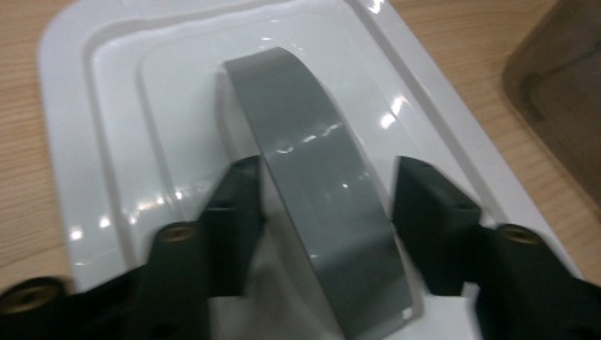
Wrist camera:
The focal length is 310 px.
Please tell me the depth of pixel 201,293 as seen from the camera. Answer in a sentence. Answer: Its depth is about 53 mm.
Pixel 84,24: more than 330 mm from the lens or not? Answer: No.
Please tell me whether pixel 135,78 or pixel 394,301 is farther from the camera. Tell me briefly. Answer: Looks like pixel 135,78.
